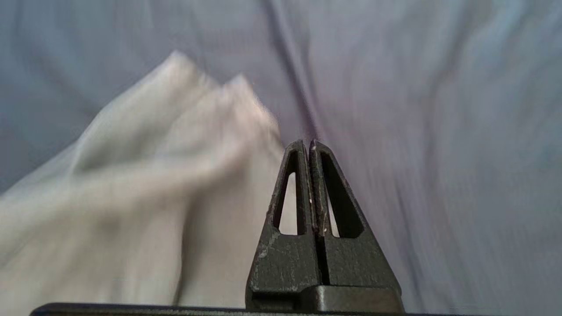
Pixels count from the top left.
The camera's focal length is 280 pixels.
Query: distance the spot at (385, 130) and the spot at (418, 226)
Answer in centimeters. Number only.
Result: 11.0
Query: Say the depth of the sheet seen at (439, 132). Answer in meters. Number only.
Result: 0.311
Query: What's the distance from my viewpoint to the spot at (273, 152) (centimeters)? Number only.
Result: 31.7
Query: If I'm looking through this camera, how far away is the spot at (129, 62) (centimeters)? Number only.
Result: 37.3
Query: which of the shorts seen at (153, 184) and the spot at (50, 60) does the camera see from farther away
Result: spot at (50, 60)
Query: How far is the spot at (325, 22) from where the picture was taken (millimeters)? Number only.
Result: 361
